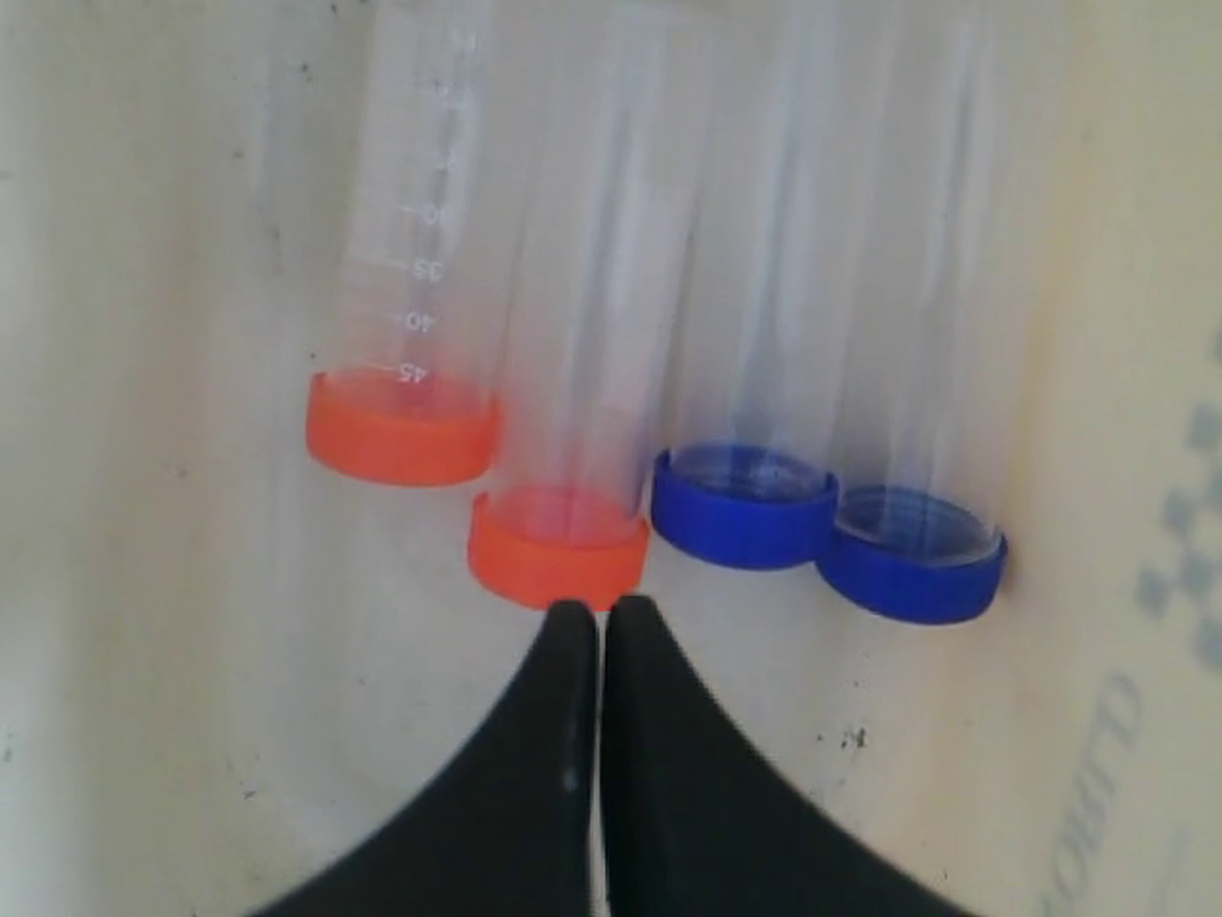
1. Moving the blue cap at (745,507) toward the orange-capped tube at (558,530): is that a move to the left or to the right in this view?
left
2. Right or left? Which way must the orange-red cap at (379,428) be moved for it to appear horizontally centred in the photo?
right
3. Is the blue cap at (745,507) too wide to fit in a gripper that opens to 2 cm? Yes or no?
Yes
